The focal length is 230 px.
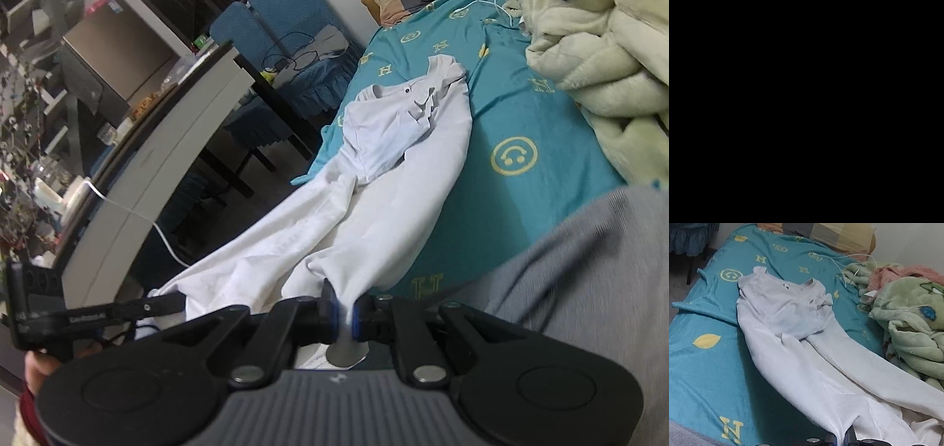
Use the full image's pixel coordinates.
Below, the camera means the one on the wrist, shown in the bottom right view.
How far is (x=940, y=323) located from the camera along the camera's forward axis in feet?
1.991

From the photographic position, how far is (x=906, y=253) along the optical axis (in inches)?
60.34

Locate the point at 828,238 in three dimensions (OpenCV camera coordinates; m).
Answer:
(0.104, -0.551, 1.233)

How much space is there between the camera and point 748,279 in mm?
606

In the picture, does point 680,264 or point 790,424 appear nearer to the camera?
point 790,424

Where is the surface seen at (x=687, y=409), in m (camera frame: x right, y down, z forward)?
(-0.201, 0.112, 0.329)

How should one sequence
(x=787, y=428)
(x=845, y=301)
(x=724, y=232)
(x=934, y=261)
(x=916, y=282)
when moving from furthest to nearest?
(x=724, y=232) → (x=934, y=261) → (x=845, y=301) → (x=916, y=282) → (x=787, y=428)

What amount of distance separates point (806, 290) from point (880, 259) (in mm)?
1145

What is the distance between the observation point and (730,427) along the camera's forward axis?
338 mm

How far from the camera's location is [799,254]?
1.021 metres

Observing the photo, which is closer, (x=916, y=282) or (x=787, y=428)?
(x=787, y=428)

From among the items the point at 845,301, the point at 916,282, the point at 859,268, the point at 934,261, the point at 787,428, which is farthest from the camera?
the point at 934,261

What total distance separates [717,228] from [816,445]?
5.265ft

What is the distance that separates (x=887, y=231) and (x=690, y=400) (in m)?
1.615

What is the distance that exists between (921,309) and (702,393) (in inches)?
23.93

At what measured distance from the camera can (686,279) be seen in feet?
4.064

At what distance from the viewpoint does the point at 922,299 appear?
66.6 cm

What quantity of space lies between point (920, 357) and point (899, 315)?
0.467 feet

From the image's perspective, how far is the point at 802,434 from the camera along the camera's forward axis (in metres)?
0.369

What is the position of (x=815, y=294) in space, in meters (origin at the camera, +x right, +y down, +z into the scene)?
(0.027, -0.129, 0.726)

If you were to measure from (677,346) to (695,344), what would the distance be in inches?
1.74

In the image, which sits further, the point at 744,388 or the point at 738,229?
the point at 738,229

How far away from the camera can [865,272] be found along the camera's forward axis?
1.005 m
